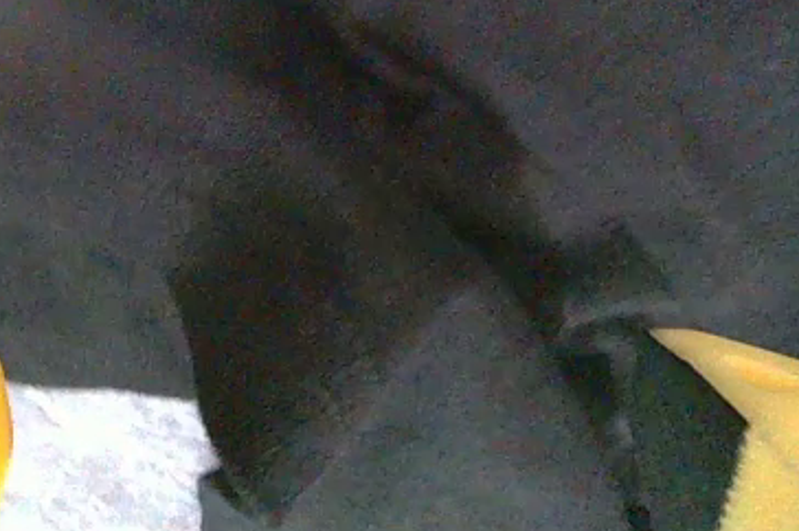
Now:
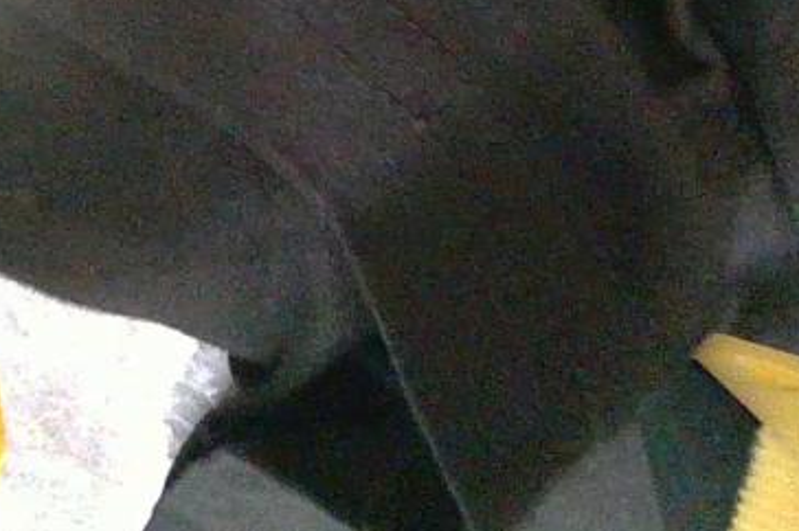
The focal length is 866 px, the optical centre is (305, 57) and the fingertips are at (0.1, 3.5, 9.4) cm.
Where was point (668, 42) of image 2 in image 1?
[388, 87]
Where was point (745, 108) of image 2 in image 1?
[484, 116]
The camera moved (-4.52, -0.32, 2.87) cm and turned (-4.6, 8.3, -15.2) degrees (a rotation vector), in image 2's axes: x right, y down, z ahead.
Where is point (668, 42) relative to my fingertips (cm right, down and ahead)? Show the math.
Same point in image 1: (388, 87)
Lens distortion: small
With the camera's turn undone = (388, 87) rotated by (4.6, -8.3, 15.2) degrees = (262, 22)
Parallax in x = 262 - 668 = -406 px
Pixels from centre = 262 - 305 = -43 px
Depth = (focal length * move right - pixels from centre * move ahead) / parallax = (866 * (-4.52) - (-43) * 2.87) / (-406) = (-3914.32 - (-123.41)) / (-406) = -3790.91 / (-406) = 9.3 cm
Right of the camera = (x - centre x) * depth / focal length = (668 - 305) * 9.3 / 866 = 3.9 cm
Down from the camera = (y - centre y) * depth / focal length = (42 - 57) * 9.3 / 866 = -0.2 cm
Offset = (right, down, depth) - fingertips = (3.9, -0.2, 9.3) - (0.1, 3.5, 9.4) = (3.8, -3.7, -0.1) cm
Between the fingers? no
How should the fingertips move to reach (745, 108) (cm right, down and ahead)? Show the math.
Same point in image 1: (484, 116)
Lens distortion: small
With the camera's turn undone = (484, 116) rotated by (4.6, -8.3, 15.2) degrees = (345, 74)
Parallax in x = 345 - 745 = -400 px
Pixels from centre = 345 - 305 = 40 px
Depth = (focal length * move right - pixels from centre * move ahead) / parallax = (866 * (-4.52) - 40 * 2.87) / (-400) = (-3914.32 - 114.8) / (-400) = -4029.12 / (-400) = 10.1 cm
Right of the camera = (x - centre x) * depth / focal length = (745 - 305) * 10.1 / 866 = 5.1 cm
Down from the camera = (y - centre y) * depth / focal length = (108 - 57) * 10.1 / 866 = 0.6 cm
Offset = (right, down, depth) - fingertips = (5.1, 0.6, 10.1) - (0.1, 3.5, 9.4) = (5.0, -2.9, 0.7) cm
Between the fingers? no
